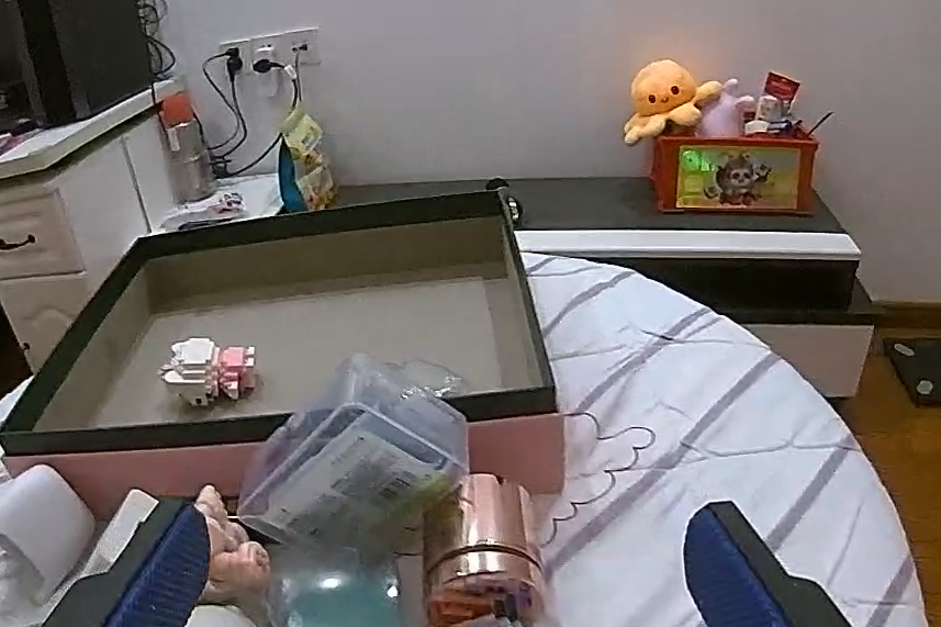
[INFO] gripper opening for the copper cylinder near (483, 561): 4.2 centimeters
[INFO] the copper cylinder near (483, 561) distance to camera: 23.2 centimeters
